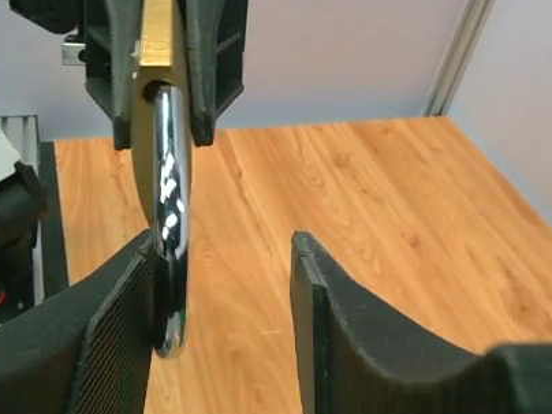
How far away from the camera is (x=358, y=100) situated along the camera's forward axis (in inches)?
42.03

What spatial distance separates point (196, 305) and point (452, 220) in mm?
417

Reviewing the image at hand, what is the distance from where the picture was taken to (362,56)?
1.003 meters

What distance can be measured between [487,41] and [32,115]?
762 millimetres

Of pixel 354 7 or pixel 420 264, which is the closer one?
pixel 420 264

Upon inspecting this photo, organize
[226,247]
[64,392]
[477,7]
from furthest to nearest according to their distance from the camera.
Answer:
[477,7]
[226,247]
[64,392]

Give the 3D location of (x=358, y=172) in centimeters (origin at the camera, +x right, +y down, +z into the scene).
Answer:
(12.9, -5.5, 93.0)

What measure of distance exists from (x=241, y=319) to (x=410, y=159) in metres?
0.449

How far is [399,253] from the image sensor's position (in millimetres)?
810

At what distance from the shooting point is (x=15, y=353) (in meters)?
0.072

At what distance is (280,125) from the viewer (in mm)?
1044

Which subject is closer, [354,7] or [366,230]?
[366,230]

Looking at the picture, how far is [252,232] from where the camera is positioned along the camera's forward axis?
0.788m

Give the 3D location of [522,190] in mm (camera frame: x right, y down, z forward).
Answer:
(400, -28, 969)

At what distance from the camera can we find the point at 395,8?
0.958 meters

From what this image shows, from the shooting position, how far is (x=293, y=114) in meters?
1.041

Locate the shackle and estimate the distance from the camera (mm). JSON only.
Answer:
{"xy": [170, 207], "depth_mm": 133}
